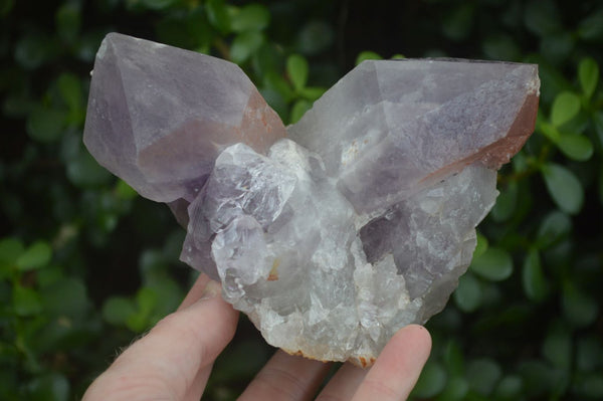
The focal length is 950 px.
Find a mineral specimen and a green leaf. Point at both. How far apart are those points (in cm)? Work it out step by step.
Mineral specimen: at (318, 187), depth ≈ 38.3 cm
Green leaf: at (534, 277), depth ≈ 44.9 cm
Gap in the image plane ≈ 11.1 cm
Depth gap = 44.9 − 38.3 = 6.6 cm
Total distance = √(gap in the image plane² + depth gap²) = √(11.1² + 6.6²) = 12.9 cm
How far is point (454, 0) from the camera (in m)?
0.489
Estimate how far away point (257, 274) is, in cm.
36.4
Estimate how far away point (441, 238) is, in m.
0.388
